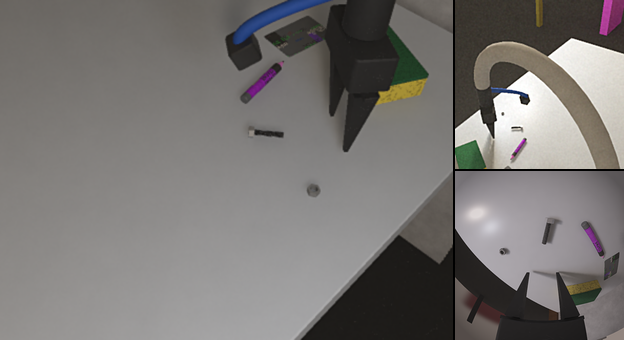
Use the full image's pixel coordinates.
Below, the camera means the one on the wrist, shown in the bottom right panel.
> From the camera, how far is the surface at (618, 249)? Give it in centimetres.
11.6 cm
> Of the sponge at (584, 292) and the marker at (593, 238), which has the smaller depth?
the marker
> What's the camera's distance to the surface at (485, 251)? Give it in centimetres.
15.4 cm
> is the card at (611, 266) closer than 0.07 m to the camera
no
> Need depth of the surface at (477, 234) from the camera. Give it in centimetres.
13.1 cm
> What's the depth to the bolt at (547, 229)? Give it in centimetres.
11.0 cm
